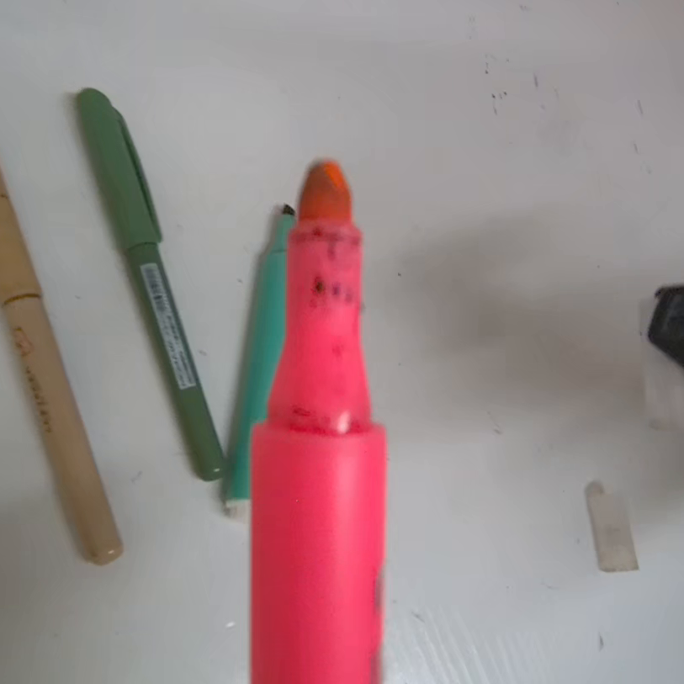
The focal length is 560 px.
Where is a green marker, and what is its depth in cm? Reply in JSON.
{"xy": [269, 285], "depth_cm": 21.6}
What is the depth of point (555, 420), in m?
0.284
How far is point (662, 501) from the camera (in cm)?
31.0
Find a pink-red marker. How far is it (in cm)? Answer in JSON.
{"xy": [320, 442], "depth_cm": 6.1}
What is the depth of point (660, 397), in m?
0.181
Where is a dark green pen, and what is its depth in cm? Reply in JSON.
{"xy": [118, 169], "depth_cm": 19.7}
